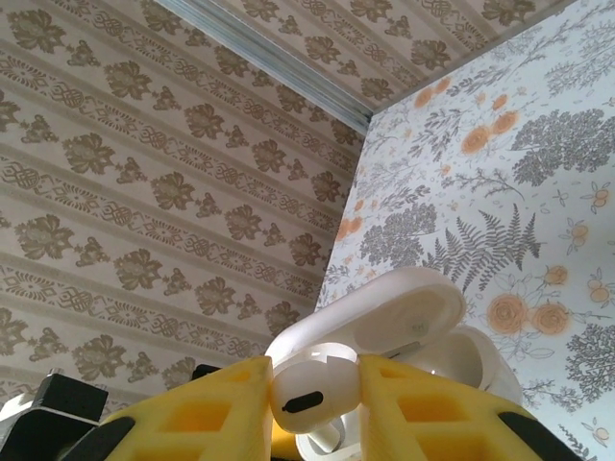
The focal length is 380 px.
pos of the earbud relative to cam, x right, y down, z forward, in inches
(0.0, 1.4, 3.2)
